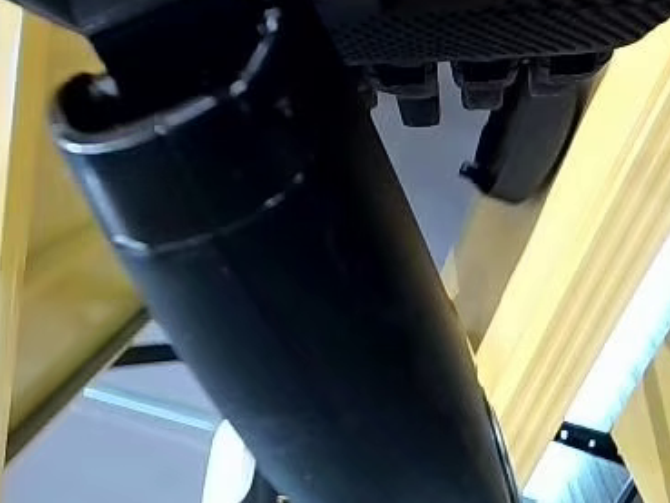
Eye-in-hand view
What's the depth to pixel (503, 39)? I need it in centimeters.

6.9

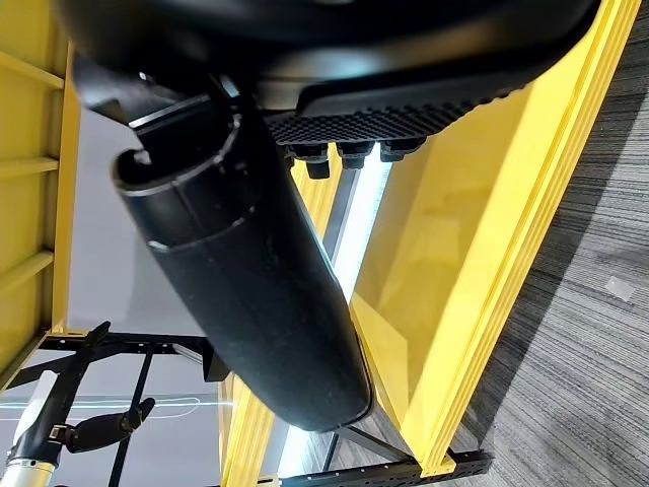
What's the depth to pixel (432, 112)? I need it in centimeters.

6.6

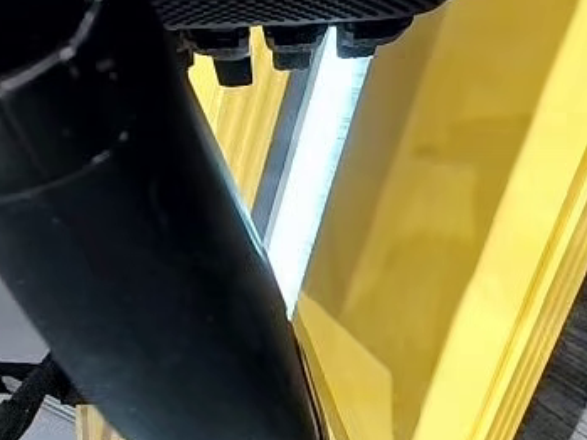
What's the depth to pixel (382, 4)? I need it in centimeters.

7.5

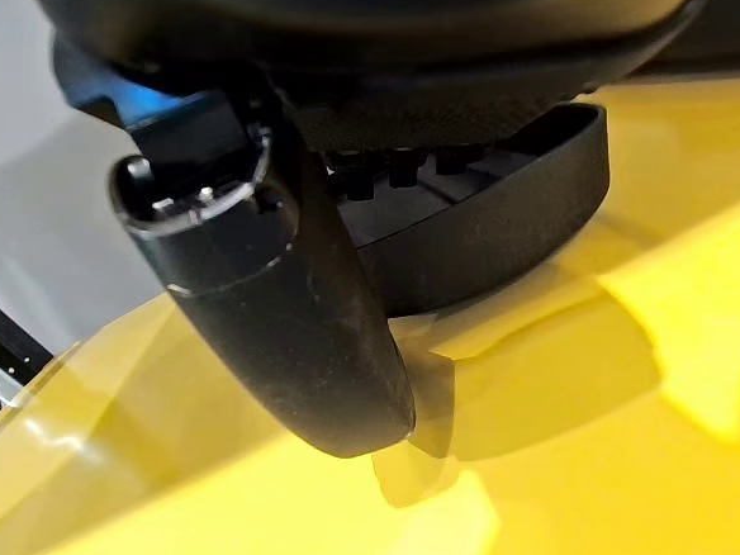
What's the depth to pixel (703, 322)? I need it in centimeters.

10.1

